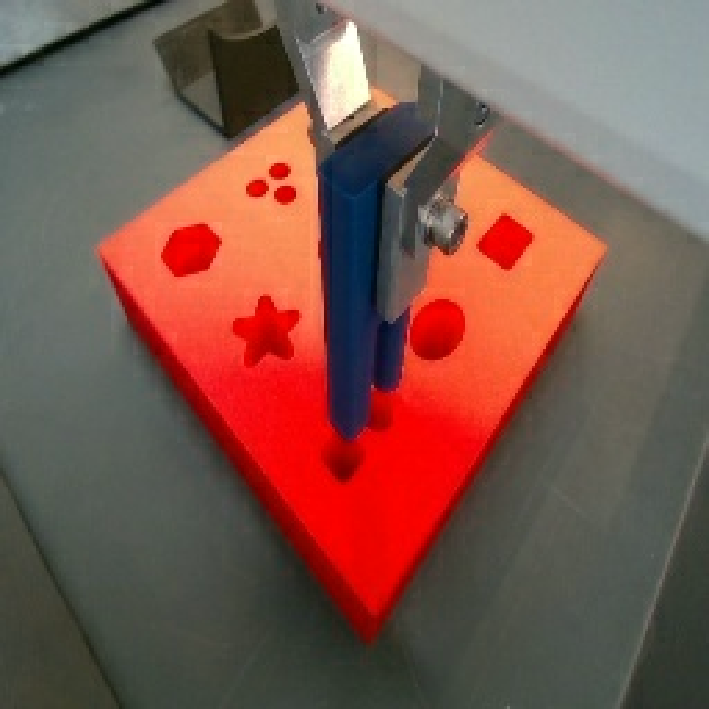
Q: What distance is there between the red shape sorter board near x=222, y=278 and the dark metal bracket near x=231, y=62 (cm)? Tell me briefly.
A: approx 19.2 cm
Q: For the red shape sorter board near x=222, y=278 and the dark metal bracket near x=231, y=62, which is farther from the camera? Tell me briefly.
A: The dark metal bracket, I'd say.
